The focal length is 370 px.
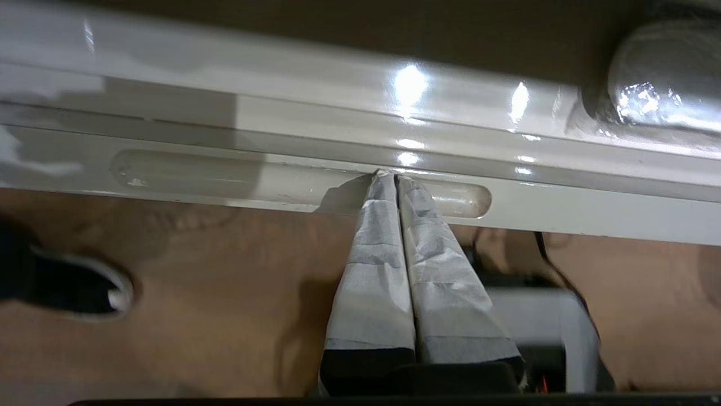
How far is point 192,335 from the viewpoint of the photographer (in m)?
0.63
